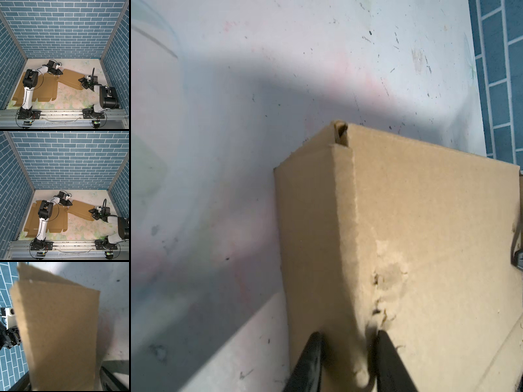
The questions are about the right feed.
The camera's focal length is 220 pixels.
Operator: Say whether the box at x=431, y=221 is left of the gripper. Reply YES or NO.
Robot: NO.
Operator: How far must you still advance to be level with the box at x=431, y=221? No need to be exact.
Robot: 2 in.
